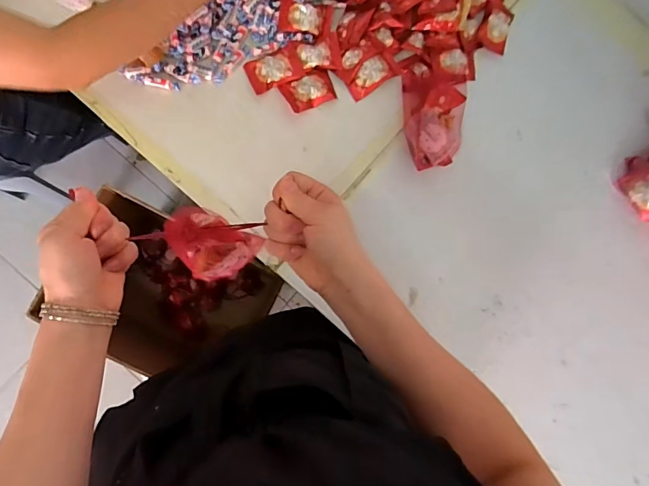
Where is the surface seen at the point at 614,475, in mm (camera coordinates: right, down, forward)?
(420, 340, 660)

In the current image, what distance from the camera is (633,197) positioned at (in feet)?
2.230

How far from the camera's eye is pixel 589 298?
67.0cm

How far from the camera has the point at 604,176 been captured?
71.2 cm

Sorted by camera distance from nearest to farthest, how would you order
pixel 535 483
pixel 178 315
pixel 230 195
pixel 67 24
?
1. pixel 535 483
2. pixel 67 24
3. pixel 230 195
4. pixel 178 315

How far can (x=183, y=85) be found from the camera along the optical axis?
61.4 cm

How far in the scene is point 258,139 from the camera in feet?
2.063

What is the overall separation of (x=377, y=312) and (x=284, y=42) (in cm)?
45.8

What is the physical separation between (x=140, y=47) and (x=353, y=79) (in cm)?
29.4

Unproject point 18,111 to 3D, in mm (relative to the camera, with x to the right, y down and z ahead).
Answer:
(-534, -230, 725)

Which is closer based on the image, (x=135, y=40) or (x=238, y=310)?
(x=135, y=40)

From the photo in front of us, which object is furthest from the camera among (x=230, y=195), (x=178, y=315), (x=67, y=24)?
(x=178, y=315)

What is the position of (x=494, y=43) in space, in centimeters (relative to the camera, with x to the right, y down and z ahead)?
(26.3, -31.1, 69.3)

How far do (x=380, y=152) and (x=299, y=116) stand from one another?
12.9 cm

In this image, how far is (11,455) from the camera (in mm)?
291

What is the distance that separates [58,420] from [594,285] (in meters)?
0.697

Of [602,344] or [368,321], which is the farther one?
[602,344]

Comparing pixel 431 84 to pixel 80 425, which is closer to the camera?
pixel 80 425

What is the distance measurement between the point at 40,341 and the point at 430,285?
496 mm

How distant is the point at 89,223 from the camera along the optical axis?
34.3cm

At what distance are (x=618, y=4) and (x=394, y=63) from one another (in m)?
0.407

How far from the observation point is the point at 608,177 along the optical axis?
2.323 feet

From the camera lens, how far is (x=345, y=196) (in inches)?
25.13
